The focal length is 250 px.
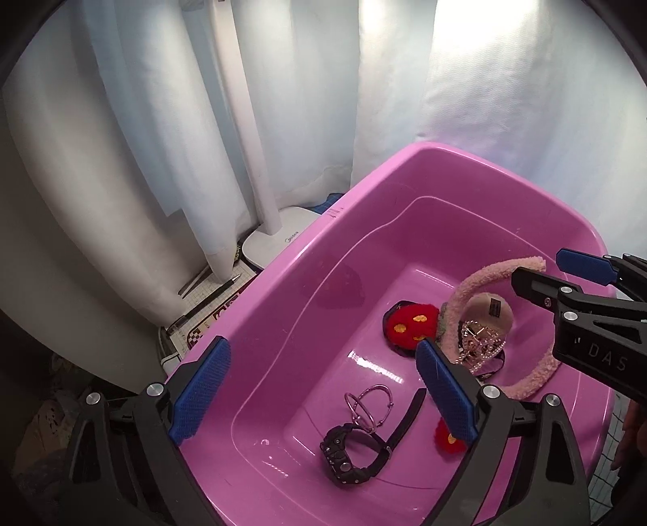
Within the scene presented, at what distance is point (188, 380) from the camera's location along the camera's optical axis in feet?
0.246

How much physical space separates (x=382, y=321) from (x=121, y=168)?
15.42 inches

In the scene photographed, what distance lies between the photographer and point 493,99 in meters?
0.150

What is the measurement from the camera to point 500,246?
0.246m

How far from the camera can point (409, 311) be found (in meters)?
0.281

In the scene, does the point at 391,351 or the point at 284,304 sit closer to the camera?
the point at 284,304

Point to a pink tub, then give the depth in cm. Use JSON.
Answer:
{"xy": [283, 267], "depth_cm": 14.5}

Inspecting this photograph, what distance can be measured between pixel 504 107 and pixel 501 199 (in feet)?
0.335

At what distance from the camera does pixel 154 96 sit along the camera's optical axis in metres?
0.146

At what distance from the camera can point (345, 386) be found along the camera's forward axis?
267mm

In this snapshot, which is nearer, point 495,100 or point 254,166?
point 495,100

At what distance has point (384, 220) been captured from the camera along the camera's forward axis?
227 millimetres

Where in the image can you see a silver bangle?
(370, 408)

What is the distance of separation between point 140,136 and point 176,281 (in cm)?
24.0

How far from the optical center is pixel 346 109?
0.354 meters

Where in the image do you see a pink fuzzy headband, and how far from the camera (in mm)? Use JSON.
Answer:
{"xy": [481, 279], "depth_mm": 233}

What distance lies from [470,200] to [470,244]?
0.196 feet

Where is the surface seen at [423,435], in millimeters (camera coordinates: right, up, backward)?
(112, -185, -219)

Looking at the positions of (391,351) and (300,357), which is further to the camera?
(391,351)

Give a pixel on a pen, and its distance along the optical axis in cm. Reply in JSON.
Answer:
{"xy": [206, 299], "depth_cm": 36.1}

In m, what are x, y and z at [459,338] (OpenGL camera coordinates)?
(0.159, -0.078, -0.253)

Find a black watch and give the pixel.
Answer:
[352, 453]
